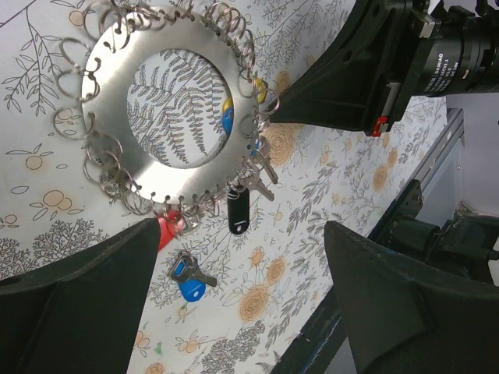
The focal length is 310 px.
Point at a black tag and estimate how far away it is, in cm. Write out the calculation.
Location: (238, 204)
Endpoints: (238, 192), (238, 234)
Span in the image = 234 − 192 = 42 px
Physical span ≈ 4.1 cm
Depth = focal length × physical span / span in the image = 310 × 4.1 / 42 = 30.3 cm
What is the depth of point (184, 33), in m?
0.218
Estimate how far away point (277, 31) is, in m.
0.271
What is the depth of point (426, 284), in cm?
7.1
